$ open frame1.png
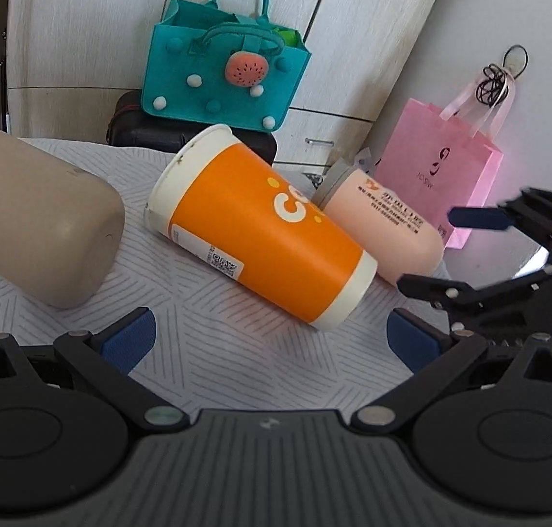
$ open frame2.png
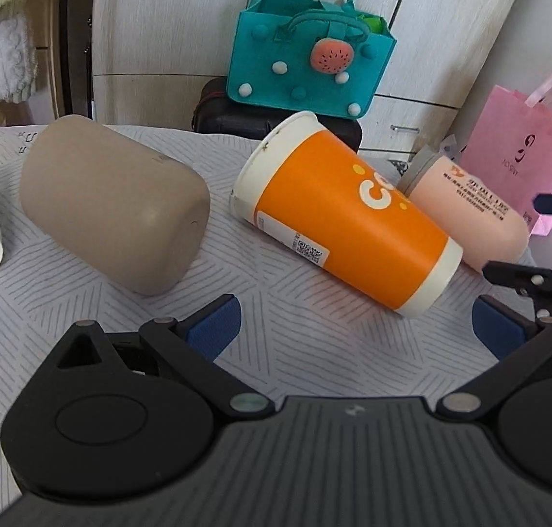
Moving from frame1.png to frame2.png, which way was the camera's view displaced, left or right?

left

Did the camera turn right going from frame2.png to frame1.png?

yes

